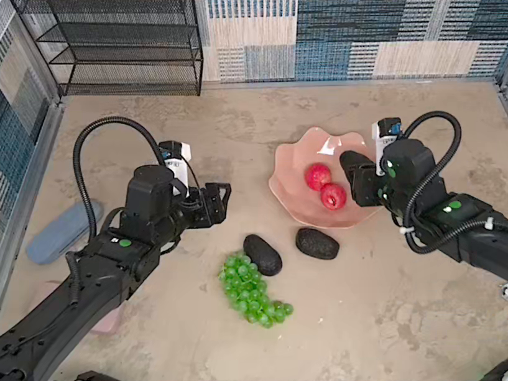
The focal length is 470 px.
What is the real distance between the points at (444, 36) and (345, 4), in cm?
27.6
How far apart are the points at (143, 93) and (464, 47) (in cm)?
83.3
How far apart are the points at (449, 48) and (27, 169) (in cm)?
109.0
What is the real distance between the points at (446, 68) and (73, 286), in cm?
105.9
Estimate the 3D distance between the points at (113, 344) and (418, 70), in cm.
96.2
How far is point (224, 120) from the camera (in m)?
1.168
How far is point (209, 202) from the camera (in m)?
0.766
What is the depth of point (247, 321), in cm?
81.7
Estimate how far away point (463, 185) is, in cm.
103.7
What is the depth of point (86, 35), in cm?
113.8
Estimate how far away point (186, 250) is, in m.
0.945
